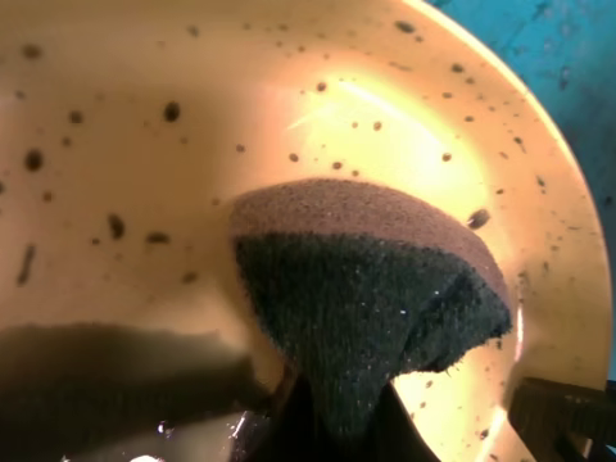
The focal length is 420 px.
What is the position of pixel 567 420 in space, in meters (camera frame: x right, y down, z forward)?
(0.064, 0.047, 0.097)

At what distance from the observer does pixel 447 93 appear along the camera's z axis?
78mm

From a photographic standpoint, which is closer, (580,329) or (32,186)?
(32,186)

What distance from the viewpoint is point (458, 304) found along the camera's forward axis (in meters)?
0.08

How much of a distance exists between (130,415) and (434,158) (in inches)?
3.31

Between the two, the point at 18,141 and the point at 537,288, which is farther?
the point at 537,288

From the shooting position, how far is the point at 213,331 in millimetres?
90

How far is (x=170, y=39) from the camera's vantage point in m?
0.07

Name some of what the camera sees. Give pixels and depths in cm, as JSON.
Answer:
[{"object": "dark sponge", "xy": [365, 295], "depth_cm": 6.9}]

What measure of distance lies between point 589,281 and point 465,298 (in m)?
0.04

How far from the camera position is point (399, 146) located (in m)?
0.09

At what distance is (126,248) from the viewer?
0.08m

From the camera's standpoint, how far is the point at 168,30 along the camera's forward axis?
68 mm

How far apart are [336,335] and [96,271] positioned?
0.05 metres

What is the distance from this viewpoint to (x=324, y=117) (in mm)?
83

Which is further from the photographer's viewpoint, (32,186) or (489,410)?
(489,410)

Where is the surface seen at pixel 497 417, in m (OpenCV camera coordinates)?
(0.054, 0.054, 0.115)

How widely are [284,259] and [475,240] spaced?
49mm
